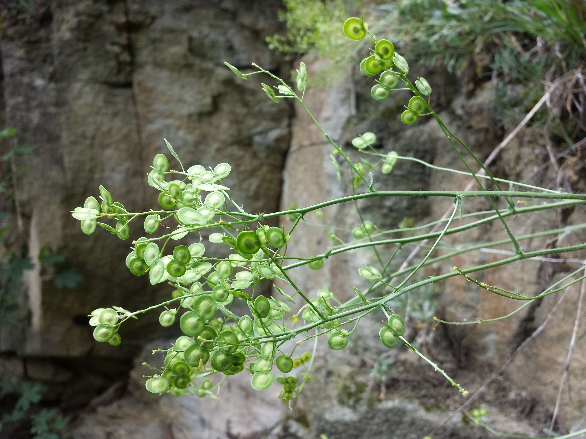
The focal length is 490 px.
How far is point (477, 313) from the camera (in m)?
0.248
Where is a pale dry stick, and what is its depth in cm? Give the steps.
Position in the image: (482, 171)
Edges: (390, 282), (555, 82)
Span in the image = √((555 − 390)² + (282 − 82)²) = 259 px
Physical span ≈ 11.0 cm
Depth = focal length × physical span ÷ span in the image = 490 × 11.0 ÷ 259 = 20.8 cm
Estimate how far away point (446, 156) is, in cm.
26.4
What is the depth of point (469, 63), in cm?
25.1
